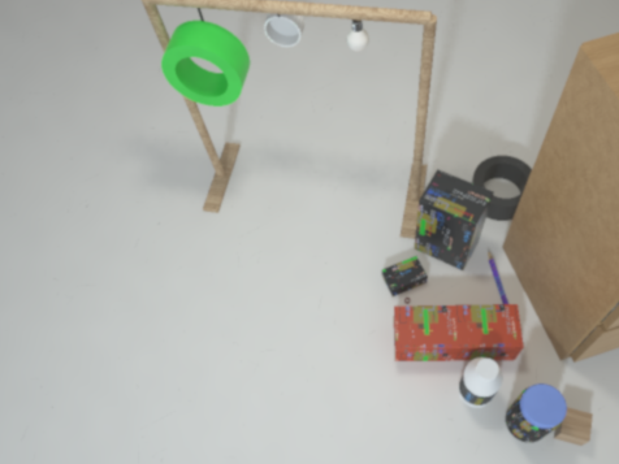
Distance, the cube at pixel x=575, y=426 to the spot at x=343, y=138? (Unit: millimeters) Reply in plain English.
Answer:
Straight-line distance, the cube at pixel x=575, y=426 to the spot at x=343, y=138: 671 mm.
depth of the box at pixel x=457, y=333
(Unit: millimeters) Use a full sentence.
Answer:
The distance between the lens and the box at pixel x=457, y=333 is 871 mm.
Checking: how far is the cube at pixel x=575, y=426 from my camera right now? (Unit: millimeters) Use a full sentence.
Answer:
The cube at pixel x=575, y=426 is at a depth of 807 mm.
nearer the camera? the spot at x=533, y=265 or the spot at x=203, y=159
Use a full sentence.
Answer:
Of the spot at x=533, y=265 and the spot at x=203, y=159, nearest the camera position is the spot at x=533, y=265.
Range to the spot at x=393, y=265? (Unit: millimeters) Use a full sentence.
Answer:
Looking through the camera, the spot at x=393, y=265 is about 983 mm away.
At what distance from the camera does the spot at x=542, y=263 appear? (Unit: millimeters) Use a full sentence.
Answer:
The camera sees the spot at x=542, y=263 at a depth of 861 mm.
